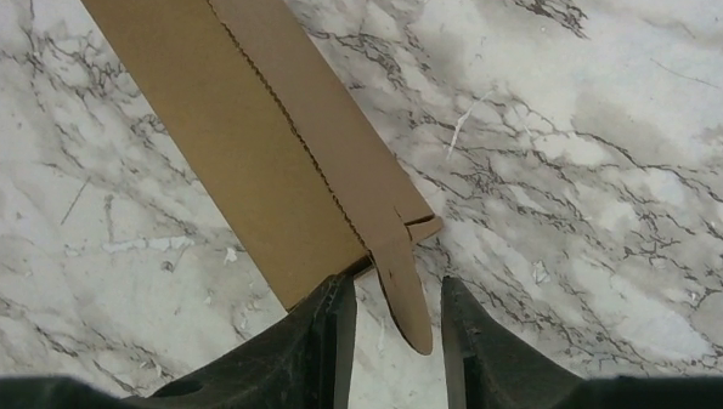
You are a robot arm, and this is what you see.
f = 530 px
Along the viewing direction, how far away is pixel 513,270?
25.3 cm.
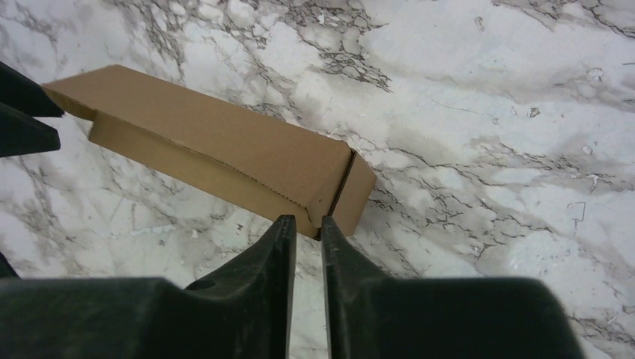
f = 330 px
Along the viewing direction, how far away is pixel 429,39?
25.4 cm.
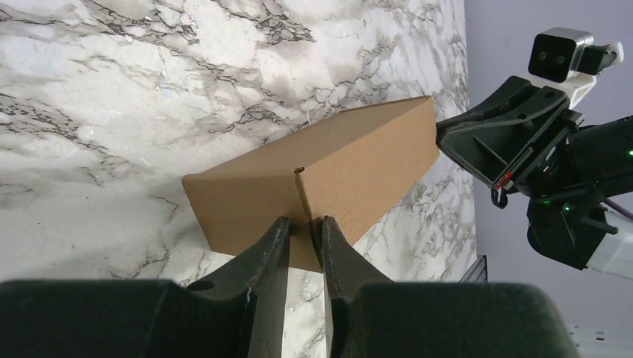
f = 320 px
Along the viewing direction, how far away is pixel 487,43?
71.2 cm.
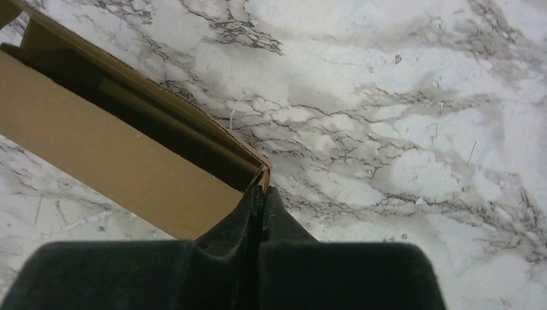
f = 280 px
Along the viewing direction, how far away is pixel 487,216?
26.4 cm.
